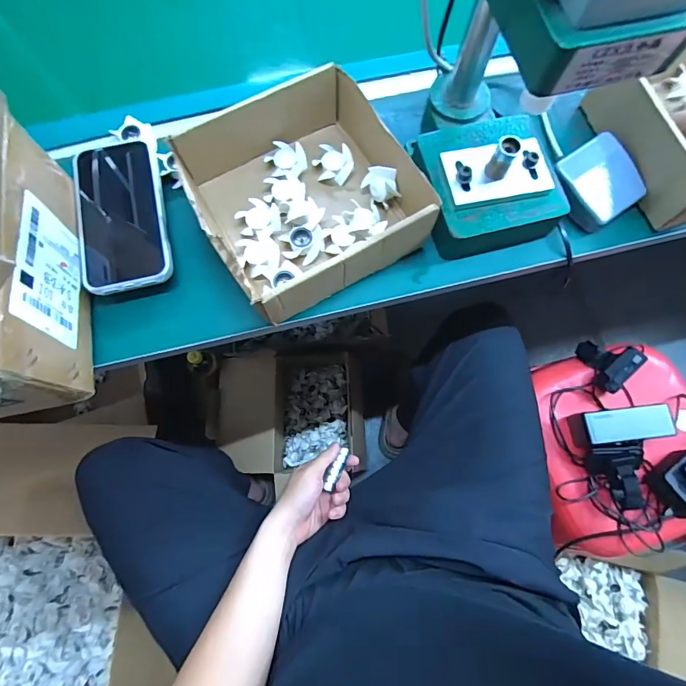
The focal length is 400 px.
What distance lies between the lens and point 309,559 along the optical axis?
513 millimetres

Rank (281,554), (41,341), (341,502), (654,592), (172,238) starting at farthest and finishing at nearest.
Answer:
1. (654,592)
2. (341,502)
3. (281,554)
4. (172,238)
5. (41,341)

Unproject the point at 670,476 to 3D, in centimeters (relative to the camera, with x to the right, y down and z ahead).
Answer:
(46.8, 19.1, 57.4)

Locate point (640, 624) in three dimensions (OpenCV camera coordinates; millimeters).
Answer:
(641, 608, 867)

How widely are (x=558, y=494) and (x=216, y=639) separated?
0.499m

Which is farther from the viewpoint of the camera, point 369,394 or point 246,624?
point 369,394

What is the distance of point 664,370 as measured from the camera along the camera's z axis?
0.669 meters

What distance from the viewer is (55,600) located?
2.331 feet

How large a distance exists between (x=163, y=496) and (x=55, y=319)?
0.288m

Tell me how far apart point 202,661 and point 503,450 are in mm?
403

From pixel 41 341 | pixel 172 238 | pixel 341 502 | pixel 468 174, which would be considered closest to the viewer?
pixel 41 341

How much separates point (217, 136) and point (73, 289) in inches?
10.33

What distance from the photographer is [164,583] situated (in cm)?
48.2

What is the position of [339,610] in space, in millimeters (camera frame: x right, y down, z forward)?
(-4, 294, 442)

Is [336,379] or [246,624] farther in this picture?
[336,379]

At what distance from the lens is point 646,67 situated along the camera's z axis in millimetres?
251

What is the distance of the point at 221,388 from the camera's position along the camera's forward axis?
964 mm

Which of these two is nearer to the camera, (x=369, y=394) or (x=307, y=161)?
(x=307, y=161)

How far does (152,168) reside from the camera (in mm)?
424

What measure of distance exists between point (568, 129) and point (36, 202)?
57.1 centimetres

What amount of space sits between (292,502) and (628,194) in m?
0.529

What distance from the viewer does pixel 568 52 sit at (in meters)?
0.227

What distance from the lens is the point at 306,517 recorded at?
1.678ft
